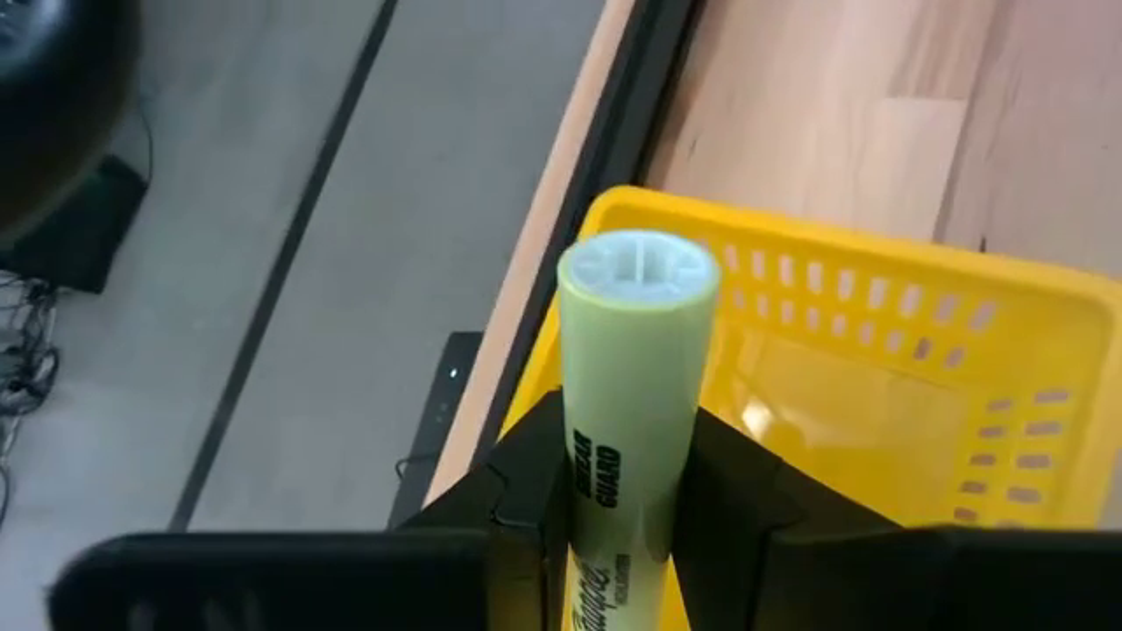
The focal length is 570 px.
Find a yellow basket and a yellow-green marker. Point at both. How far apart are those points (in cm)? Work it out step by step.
Yellow basket: at (877, 379), depth ≈ 15.9 cm
Yellow-green marker: at (624, 421), depth ≈ 7.0 cm
Difference in the image plane ≈ 8.1 cm
Depth difference = 15.9 - 7.0 = 8.9 cm
Total distance = √(difference in the image plane² + depth difference²) = √(8.1² + 8.9²) = 12.0 cm
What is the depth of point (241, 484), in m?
1.478
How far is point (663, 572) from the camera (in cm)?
9.1
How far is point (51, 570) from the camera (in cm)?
172.6
